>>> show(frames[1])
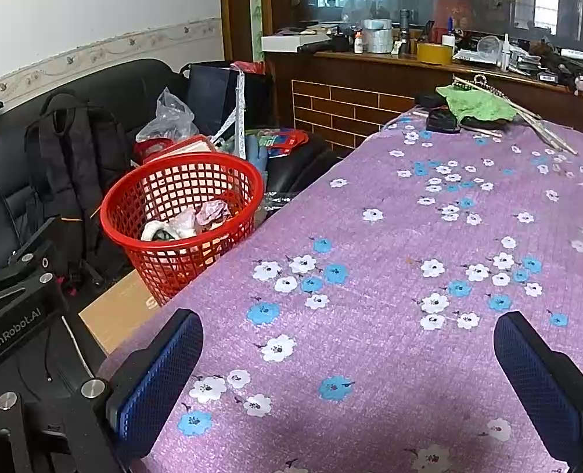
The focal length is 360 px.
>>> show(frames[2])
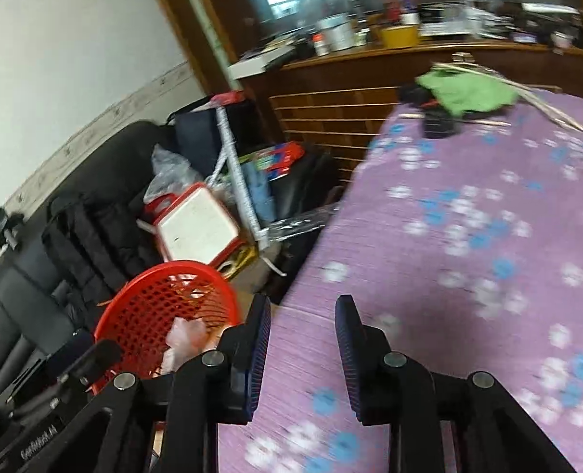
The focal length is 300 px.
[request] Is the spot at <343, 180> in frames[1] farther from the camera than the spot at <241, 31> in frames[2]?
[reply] nope
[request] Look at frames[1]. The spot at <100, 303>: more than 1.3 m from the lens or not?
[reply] nope
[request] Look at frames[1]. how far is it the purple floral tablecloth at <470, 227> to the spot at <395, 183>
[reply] 0.133 m
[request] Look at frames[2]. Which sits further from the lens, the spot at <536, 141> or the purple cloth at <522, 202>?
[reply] the spot at <536, 141>
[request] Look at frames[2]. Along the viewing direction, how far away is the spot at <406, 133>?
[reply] 0.437 m
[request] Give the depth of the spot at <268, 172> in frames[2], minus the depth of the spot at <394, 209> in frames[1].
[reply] 0.556 m
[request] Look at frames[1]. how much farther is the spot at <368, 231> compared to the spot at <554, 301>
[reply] 0.120 m
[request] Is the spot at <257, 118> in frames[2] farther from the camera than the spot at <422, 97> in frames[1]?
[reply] yep
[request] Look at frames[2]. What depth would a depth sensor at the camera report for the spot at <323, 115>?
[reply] 0.949 m
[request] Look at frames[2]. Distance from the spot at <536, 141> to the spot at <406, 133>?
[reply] 0.222 m
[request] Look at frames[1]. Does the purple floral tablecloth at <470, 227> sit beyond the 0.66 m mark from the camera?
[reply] nope
